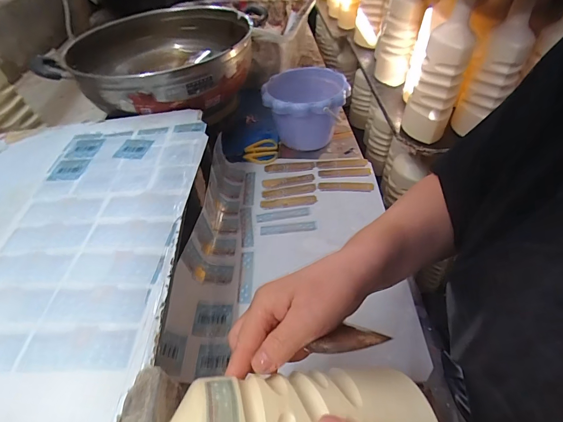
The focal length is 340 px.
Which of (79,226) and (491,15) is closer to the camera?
(79,226)

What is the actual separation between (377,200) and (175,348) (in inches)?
14.61

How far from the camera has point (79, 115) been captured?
29.89 inches

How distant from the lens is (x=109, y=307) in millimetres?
315

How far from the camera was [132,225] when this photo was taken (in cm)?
38.7

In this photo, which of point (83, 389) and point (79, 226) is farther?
point (79, 226)

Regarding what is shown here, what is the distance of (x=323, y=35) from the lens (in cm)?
173.4

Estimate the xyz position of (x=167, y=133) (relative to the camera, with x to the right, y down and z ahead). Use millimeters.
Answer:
(-169, -115, 508)

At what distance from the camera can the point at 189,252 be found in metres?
0.455

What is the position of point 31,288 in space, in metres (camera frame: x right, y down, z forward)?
(-0.247, 0.076, 0.340)

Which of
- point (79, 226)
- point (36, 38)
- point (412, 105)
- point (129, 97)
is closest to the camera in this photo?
point (79, 226)

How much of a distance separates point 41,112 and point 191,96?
0.687m

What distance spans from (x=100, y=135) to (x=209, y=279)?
276 millimetres

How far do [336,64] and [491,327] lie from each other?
1272 millimetres

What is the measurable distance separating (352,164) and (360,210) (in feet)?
0.387

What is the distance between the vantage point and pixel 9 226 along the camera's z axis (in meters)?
0.409

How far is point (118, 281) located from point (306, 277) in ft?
0.618

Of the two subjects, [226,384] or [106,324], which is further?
[106,324]

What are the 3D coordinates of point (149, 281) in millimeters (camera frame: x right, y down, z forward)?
(-126, 68, 329)

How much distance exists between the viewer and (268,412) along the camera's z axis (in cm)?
22.5

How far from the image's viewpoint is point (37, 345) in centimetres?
29.8

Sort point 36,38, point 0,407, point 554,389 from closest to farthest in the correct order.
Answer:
point 554,389 → point 0,407 → point 36,38

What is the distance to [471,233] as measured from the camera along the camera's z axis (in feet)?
1.034
